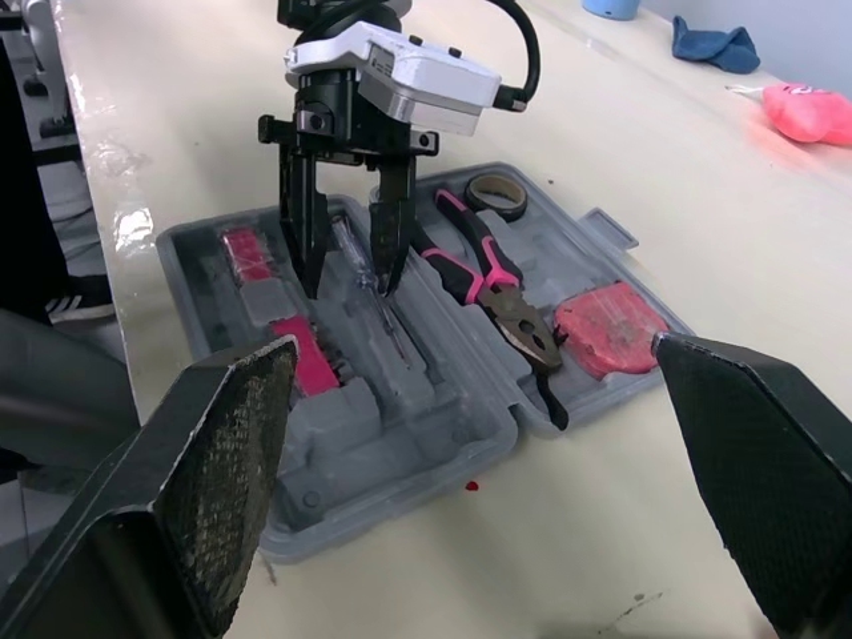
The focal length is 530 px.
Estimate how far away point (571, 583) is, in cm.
20.9
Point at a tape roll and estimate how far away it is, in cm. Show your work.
Location: (501, 193)
Endpoints: (466, 185), (527, 206)
Size in pixels = sqrt((527 - 466)^2 + (206 - 185)^2) = 65 px
Physical size: about 4.3 cm
Distance from the camera = focal length * physical size / size in pixels = 530 * 4.3 / 65 = 35.1 cm
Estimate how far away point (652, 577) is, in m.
0.214
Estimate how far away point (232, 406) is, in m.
0.073
